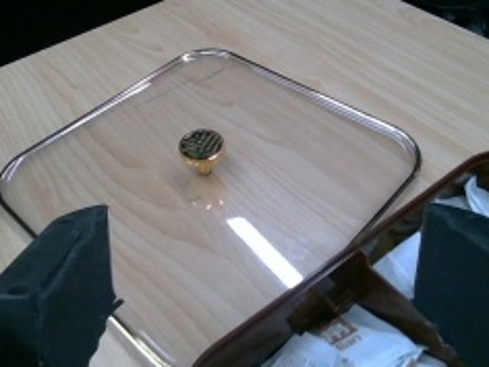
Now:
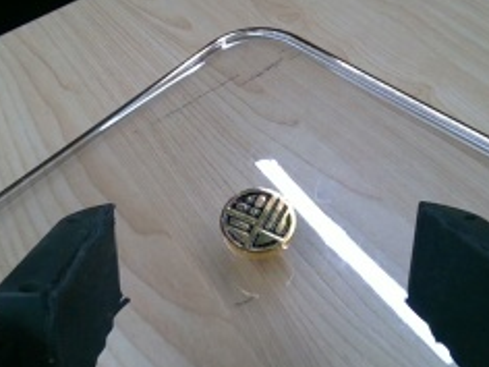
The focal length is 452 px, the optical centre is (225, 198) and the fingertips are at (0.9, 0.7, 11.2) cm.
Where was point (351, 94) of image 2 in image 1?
[268, 87]
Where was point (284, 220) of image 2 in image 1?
[217, 145]
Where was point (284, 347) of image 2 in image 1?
[218, 220]
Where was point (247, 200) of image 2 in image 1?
[195, 136]
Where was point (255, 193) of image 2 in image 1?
[200, 132]
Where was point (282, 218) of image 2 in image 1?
[216, 144]
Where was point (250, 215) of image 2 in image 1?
[197, 143]
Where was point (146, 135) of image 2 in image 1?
[132, 114]
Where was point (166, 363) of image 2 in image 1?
[145, 233]
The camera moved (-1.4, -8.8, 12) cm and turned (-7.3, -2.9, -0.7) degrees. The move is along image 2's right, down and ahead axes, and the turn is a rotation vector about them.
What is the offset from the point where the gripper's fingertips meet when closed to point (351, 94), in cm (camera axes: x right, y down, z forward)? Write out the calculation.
Same point in image 1: (268, 87)
Lens distortion: small
Corrected for the turn = (268, 87) rotated by (7.3, 2.9, 0.7) degrees = (295, 23)
Disparity in y = 23 − 94 = -71 px
Pixels from centre = 23 − 198 = -175 px
Depth = (focal length × move down − pixels from centre × move ahead) / disparity = (452 × (-8.8) − (-175) × 12) / (-71) = (-3977.6 − (-2100)) / (-71) = -1877.6 / (-71) = 26.4 cm
Right of the camera = (x − centre x) × depth / focal length = (351 − 225) × 26.4 / 452 = 7.4 cm
Down from the camera = (y − centre y) × depth / focal length = (94 − 198) × 26.4 / 452 = -6.1 cm
From the fingertips = (right, down, depth) − fingertips = (7.4, -6.1, 26.4) − (0.9, 0.7, 11.2) = (6.5, -6.8, 15.2) cm
Between the fingers? no
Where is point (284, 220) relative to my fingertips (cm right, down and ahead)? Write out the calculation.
Same point in image 1: (217, 145)
Lens distortion: small
Corrected for the turn = (217, 145) rotated by (7.3, 2.9, 0.7) degrees = (241, 85)
Disparity in y = 85 − 220 = -135 px
Pixels from centre = 85 − 198 = -113 px
Depth = (focal length × move down − pixels from centre × move ahead) / disparity = (452 × (-8.8) − (-113) × 12) / (-135) = (-3977.6 − (-1356)) / (-135) = -2621.6 / (-135) = 19.4 cm
Right of the camera = (x − centre x) × depth / focal length = (284 − 225) × 19.4 / 452 = 2.5 cm
Down from the camera = (y − centre y) × depth / focal length = (220 − 198) × 19.4 / 452 = 0.9 cm
From the fingertips = (right, down, depth) − fingertips = (2.5, 0.9, 19.4) − (0.9, 0.7, 11.2) = (1.6, 0.2, 8.2) cm
Between the fingers? no
